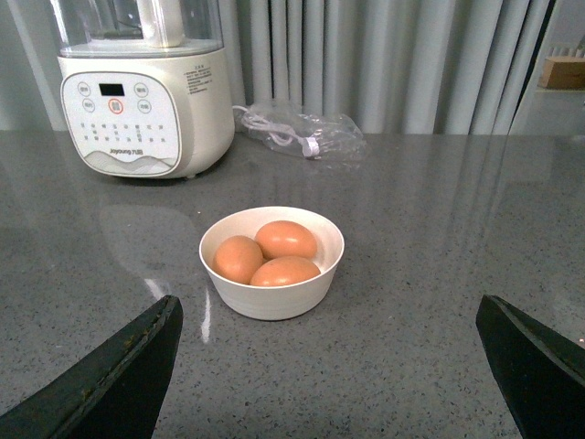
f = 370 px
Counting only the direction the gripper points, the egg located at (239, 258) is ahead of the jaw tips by 166 millimeters.
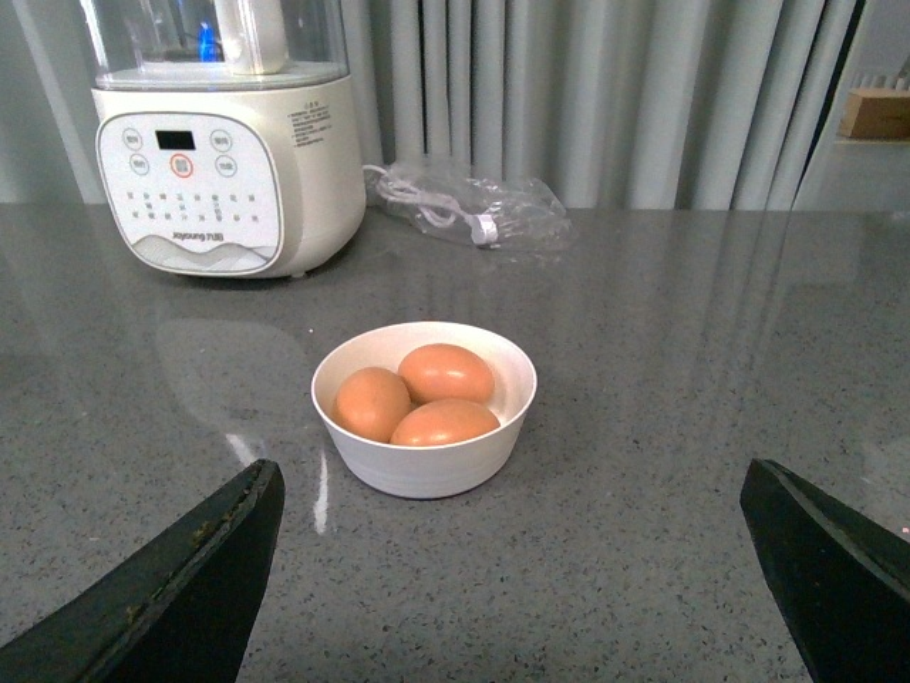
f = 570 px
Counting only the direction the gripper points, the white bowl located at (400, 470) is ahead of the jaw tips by 126 millimeters.
